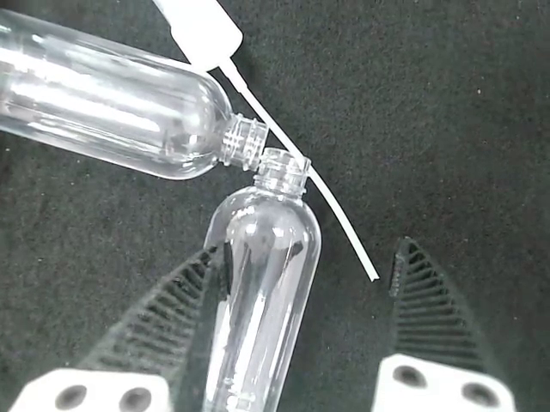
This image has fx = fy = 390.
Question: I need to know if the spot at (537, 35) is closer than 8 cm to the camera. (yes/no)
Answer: No.

